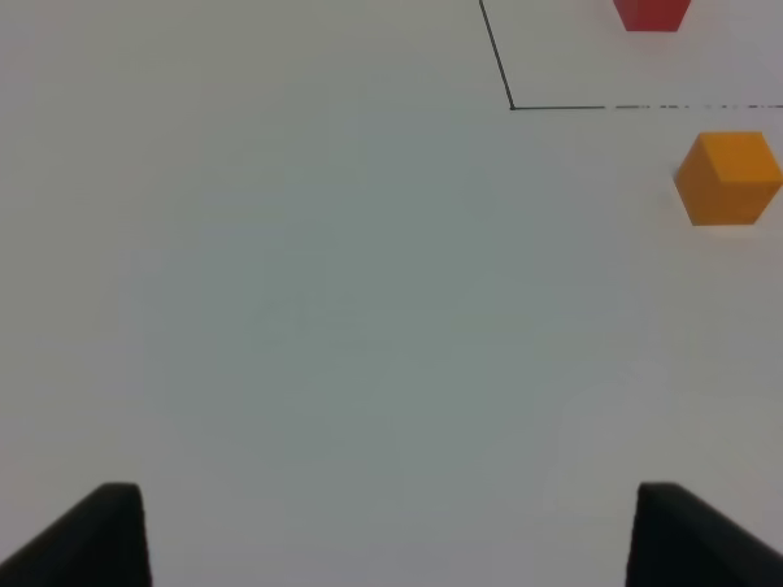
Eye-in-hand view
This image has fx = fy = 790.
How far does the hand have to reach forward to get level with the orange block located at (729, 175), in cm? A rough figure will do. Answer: 35 centimetres
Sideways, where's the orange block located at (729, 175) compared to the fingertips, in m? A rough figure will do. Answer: right: 0.20 metres
